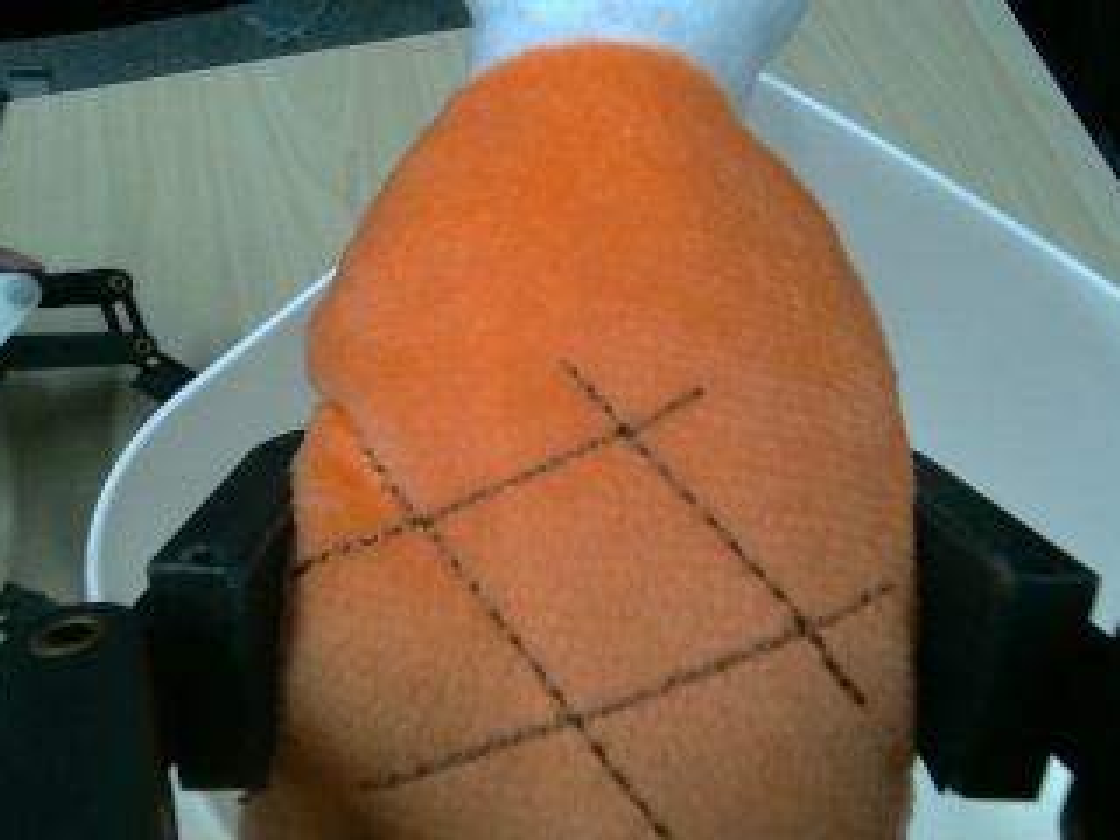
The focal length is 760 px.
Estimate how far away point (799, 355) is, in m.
0.071
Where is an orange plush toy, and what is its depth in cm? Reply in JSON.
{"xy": [603, 456], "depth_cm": 6.8}
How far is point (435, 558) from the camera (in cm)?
6.9
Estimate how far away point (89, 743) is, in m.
0.052
